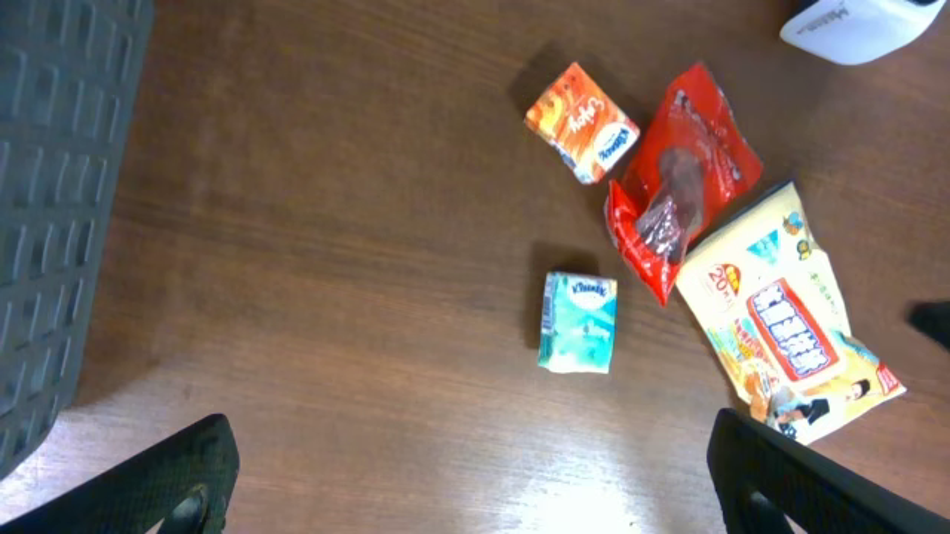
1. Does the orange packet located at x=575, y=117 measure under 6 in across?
yes
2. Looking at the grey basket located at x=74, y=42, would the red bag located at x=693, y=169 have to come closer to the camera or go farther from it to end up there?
closer
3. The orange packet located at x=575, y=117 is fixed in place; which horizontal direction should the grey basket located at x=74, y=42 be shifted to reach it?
right
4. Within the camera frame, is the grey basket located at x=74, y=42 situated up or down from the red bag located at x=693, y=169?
up
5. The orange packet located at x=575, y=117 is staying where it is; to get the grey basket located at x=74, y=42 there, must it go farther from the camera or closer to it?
farther
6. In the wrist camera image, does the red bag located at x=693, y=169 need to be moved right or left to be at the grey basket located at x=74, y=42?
left
